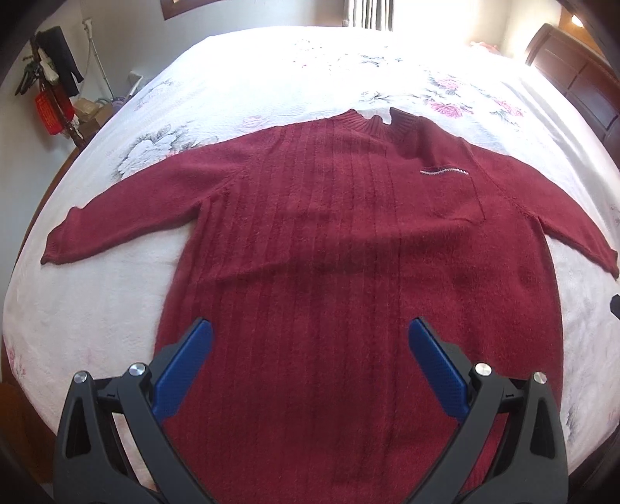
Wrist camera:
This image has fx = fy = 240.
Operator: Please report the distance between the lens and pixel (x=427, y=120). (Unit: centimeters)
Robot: Depth: 30.4 centimeters.
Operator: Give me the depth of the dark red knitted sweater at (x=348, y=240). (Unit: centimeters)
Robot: Somewhere near 22.6 centimeters.
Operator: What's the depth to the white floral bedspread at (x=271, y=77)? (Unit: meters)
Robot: 0.498 meters.
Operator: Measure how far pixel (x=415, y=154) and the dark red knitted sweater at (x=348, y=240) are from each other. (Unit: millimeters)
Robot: 201 millimeters
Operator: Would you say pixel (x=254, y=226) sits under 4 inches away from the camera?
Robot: no
